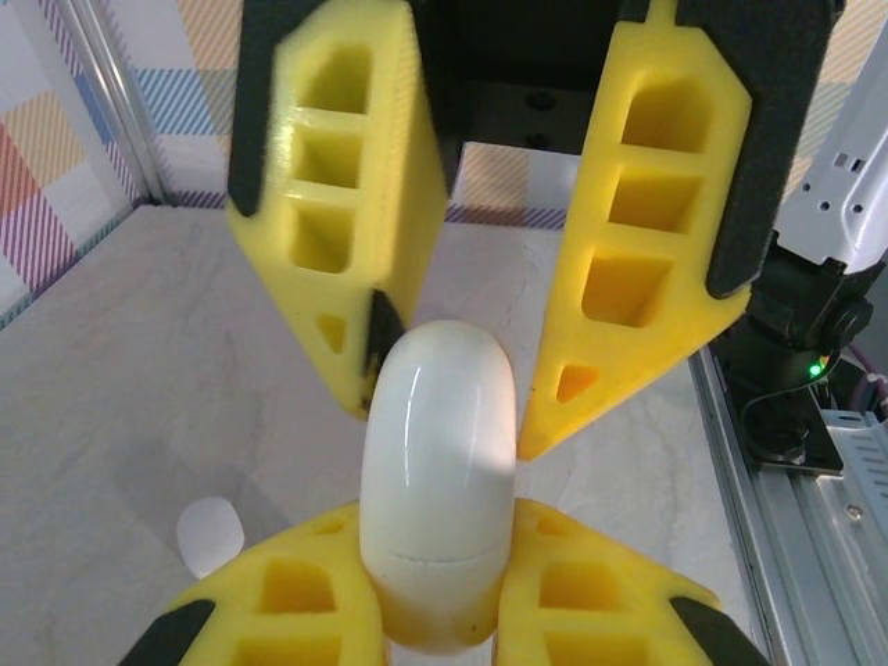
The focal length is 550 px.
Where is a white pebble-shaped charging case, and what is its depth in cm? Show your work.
Location: (436, 443)
Endpoints: (361, 485), (514, 489)
Size in pixels = √((514 - 361)² + (489 - 485)²) = 153 px
Real size ≈ 1.9 cm
Depth = focal length · real size / size in pixels = 550 · 1.9 / 153 = 6.8 cm
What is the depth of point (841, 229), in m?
0.352
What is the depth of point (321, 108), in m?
0.086
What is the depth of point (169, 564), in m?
0.381
